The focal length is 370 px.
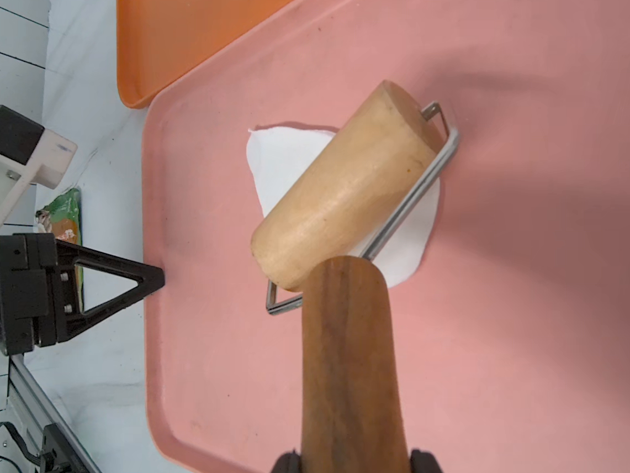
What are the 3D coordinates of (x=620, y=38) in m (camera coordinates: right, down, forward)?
(0.107, -0.065, 0.122)

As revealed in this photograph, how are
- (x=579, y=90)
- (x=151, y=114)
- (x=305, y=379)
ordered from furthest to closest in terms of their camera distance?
(x=151, y=114) → (x=579, y=90) → (x=305, y=379)

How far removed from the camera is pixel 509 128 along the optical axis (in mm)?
145

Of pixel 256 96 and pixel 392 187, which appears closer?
pixel 392 187

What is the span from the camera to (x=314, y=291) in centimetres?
10.1

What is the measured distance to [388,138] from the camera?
0.136 metres

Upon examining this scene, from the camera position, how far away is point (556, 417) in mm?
126

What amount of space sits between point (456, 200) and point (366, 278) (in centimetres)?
8.1

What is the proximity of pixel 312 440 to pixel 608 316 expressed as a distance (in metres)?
0.113

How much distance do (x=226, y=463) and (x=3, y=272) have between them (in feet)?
0.567

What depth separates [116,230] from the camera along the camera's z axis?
1.284 feet

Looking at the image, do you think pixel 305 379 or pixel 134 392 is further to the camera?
pixel 134 392

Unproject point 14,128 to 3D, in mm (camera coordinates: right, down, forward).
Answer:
(-186, -62, 261)

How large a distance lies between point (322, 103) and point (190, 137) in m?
0.134

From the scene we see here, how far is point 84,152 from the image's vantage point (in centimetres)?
45.9

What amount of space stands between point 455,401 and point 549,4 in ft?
0.506

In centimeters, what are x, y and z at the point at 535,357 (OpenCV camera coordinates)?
(8.6, 4.4, 13.2)

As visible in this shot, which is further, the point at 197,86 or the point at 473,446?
the point at 197,86

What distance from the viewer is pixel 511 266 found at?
14.1 cm

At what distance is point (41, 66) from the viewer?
622 millimetres

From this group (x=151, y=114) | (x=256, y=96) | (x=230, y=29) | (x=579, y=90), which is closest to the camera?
(x=579, y=90)

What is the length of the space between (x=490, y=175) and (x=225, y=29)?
8.58 inches

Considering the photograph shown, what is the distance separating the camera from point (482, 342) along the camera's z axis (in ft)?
0.480
